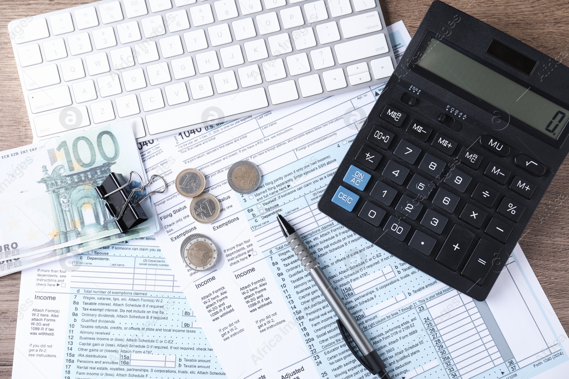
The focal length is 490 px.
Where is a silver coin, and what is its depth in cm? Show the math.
Position in the image: (198, 252)
Opposite edges: (184, 238), (213, 266)
Span in the image = √((213 − 184)² + (266 − 238)²) = 40 px
Physical span ≈ 2.8 cm
Depth = focal length × physical span / span in the image = 490 × 2.8 / 40 = 34.3 cm
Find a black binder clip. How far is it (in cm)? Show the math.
Position in the image: (125, 199)
Opposite edges: (118, 174), (133, 226)
Span in the image = √((133 − 118)² + (226 − 174)²) = 54 px
Physical span ≈ 3.7 cm
Depth = focal length × physical span / span in the image = 490 × 3.7 / 54 = 33.6 cm
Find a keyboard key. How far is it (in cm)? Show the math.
Position in the image: (200, 107)
Opposite edges: (147, 124), (265, 95)
Span in the image = √((265 − 147)² + (124 − 95)²) = 122 px
Physical span ≈ 8.5 cm
Depth = focal length × physical span / span in the image = 490 × 8.5 / 122 = 34.1 cm
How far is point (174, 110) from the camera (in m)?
0.340
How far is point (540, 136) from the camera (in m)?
0.317
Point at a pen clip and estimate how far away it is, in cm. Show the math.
Position in the image: (352, 349)
Opposite edges: (335, 320), (373, 374)
Span in the image = √((373 − 335)² + (374 − 320)²) = 66 px
Physical span ≈ 4.4 cm
Depth = focal length × physical span / span in the image = 490 × 4.4 / 66 = 32.7 cm
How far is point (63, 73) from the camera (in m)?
0.342
